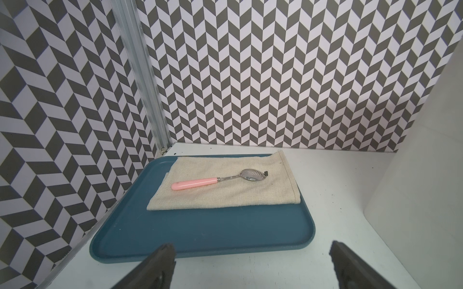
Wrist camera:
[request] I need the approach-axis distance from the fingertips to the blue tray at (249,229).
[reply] about 11.1 cm
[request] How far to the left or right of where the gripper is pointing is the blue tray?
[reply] 0.8 cm to the right
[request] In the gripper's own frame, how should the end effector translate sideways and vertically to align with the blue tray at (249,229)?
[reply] 0.8 cm to the right and 12.3 cm down
